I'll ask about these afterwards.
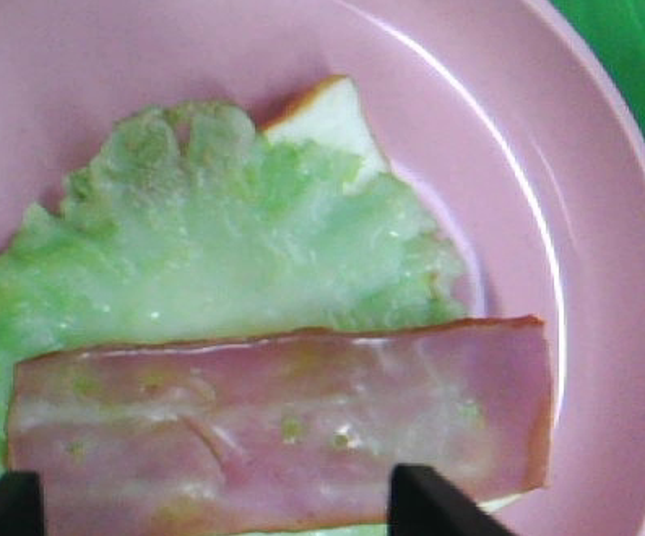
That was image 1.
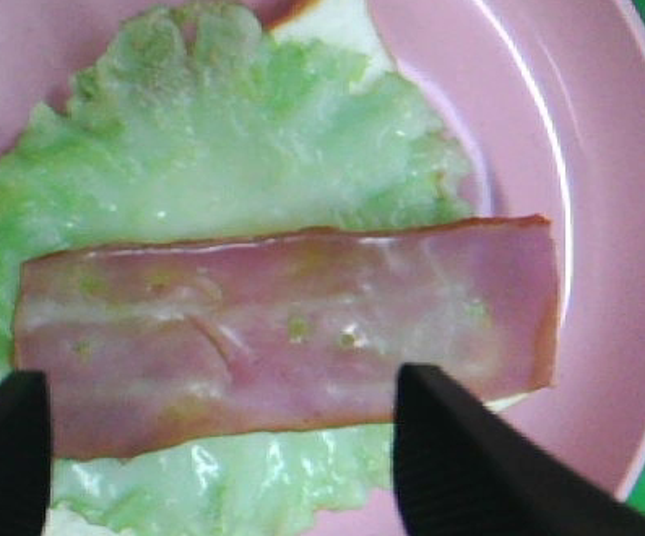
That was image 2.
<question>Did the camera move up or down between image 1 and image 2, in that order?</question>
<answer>Down.</answer>
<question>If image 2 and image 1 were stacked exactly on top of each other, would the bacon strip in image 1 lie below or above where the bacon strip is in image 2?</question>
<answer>Below.</answer>
